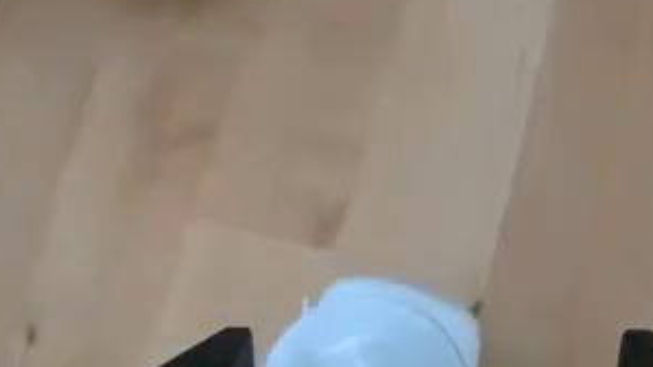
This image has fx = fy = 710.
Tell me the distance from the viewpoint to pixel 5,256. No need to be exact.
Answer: It's about 23 cm away.
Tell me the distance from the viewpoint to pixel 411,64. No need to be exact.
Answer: It's about 22 cm away.
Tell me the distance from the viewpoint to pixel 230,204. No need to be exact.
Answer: It's about 22 cm away.
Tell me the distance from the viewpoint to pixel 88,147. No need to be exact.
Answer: It's about 24 cm away.
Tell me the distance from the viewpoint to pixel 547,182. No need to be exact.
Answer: It's about 21 cm away.
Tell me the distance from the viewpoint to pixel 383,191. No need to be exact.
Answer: It's about 22 cm away.
